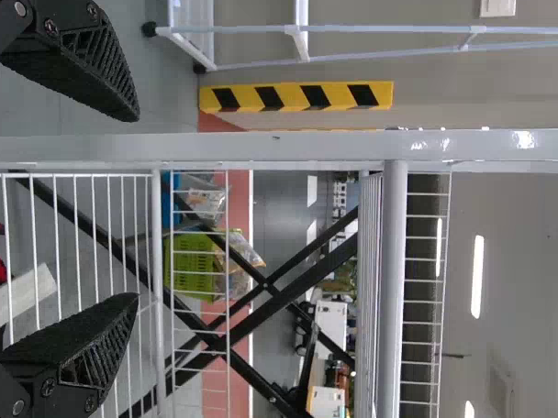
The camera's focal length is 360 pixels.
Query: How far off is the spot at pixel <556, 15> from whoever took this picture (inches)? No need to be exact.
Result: ~50 in.
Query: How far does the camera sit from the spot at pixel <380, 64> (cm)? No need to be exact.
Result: ~140 cm.
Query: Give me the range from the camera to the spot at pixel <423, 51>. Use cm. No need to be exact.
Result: ~125 cm.
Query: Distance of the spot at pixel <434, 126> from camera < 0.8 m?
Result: Nope.
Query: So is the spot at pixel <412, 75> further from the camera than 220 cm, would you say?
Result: Nope.
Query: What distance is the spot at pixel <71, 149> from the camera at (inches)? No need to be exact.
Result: ~8 in.
